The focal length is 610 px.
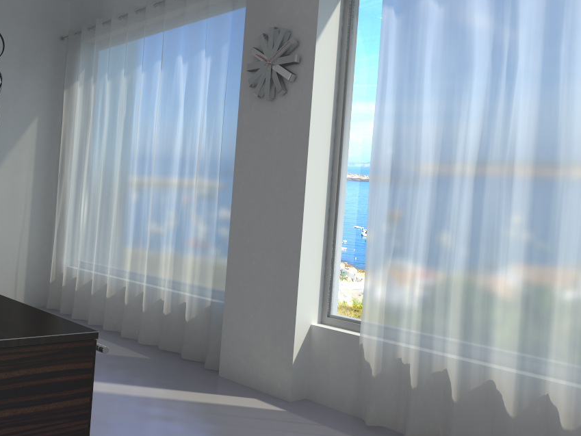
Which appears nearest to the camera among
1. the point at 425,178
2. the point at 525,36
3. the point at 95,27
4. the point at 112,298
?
the point at 525,36

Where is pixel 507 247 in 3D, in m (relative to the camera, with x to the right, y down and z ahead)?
(1.10, 0.15, 3.09)

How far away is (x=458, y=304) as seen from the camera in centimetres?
320

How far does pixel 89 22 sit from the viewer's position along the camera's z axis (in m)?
6.64

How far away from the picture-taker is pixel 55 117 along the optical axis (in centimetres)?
694

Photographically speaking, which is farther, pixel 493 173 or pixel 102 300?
pixel 102 300

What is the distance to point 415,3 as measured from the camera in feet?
11.7

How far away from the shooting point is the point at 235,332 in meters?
4.41

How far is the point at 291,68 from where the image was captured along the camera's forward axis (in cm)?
415

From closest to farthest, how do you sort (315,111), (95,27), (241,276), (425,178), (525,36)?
(525,36) < (425,178) < (315,111) < (241,276) < (95,27)

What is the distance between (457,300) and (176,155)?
289 cm

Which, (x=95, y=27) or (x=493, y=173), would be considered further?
(x=95, y=27)

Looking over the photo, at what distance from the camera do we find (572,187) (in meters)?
2.88

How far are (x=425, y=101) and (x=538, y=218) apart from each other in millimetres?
955

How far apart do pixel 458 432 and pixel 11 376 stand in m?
2.40

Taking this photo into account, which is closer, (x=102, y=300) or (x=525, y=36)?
(x=525, y=36)

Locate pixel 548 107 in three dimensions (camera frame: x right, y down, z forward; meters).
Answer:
(1.26, -0.54, 2.95)

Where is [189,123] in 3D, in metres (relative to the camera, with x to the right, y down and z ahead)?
(-0.84, -0.79, 5.07)

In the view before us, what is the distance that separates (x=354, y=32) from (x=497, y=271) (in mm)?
1943

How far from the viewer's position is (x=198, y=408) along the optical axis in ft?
12.2

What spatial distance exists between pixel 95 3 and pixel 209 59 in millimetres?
2455

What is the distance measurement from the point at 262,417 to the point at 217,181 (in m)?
1.96

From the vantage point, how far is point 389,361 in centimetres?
354
